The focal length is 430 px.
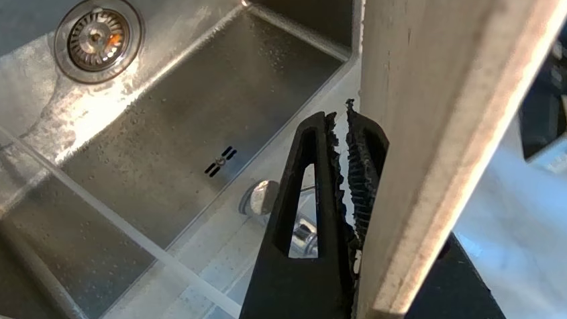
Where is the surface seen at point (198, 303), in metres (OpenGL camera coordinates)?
(-0.111, -0.188, -0.576)

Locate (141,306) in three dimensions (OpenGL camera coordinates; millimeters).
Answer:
(-168, -173, -521)

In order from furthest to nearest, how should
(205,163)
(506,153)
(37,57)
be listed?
(506,153), (205,163), (37,57)

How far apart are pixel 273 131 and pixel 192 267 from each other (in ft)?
0.682

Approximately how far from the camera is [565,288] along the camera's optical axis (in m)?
0.553

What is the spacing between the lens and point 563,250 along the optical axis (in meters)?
0.578

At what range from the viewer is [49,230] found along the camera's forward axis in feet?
1.788

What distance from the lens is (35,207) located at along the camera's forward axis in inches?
21.98

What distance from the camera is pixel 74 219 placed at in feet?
1.804

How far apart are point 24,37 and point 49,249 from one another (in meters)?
0.250

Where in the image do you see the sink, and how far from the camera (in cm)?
[153, 121], 60.8 cm

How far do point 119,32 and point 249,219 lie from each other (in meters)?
0.300

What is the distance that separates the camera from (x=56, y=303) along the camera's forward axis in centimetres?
49.0

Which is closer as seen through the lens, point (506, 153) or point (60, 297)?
point (60, 297)

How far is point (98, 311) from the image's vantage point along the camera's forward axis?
498 millimetres

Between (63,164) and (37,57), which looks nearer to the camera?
(37,57)

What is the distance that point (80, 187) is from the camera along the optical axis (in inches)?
22.21

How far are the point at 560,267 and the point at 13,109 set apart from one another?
71.8 cm
